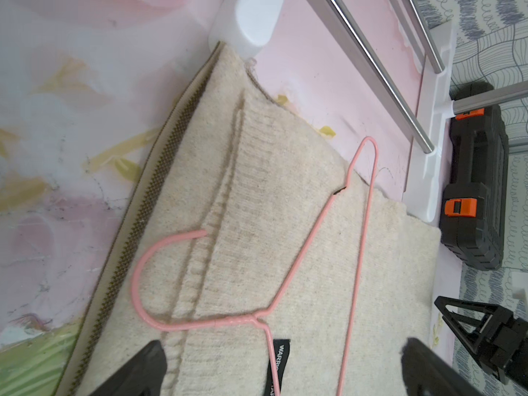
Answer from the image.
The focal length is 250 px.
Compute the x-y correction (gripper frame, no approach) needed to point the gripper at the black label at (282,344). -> left 0.2 centimeters, then down 10.0 centimeters
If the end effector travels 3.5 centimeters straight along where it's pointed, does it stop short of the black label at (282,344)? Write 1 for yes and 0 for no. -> 1
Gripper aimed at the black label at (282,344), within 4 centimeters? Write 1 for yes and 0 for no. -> 0
